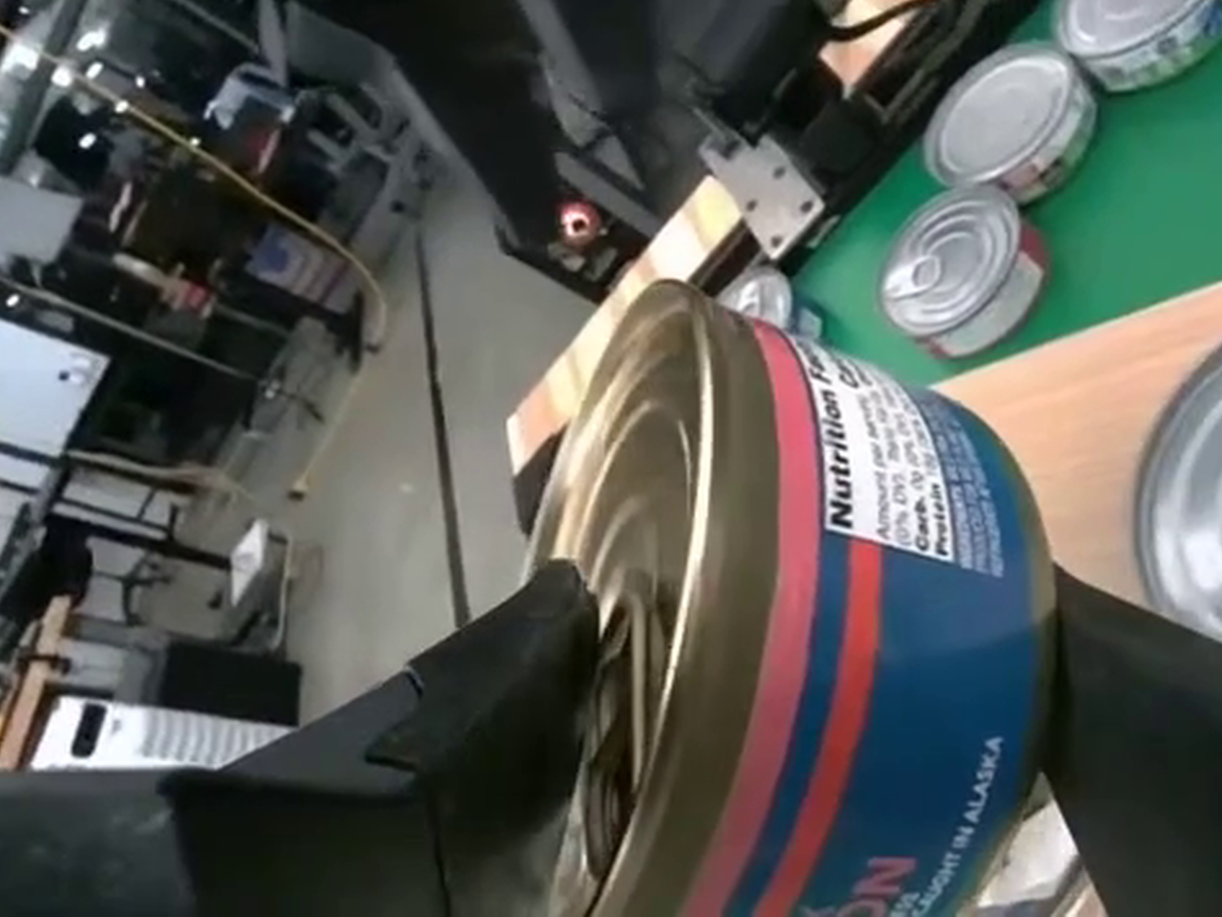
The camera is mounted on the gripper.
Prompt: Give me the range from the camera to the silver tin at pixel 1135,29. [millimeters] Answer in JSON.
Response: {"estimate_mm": 407}

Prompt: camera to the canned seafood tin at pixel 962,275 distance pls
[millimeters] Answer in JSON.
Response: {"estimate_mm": 419}

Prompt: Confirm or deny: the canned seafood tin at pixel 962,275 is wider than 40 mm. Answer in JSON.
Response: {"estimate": true}

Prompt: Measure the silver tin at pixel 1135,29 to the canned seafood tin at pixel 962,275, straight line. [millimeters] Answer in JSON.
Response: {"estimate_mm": 145}

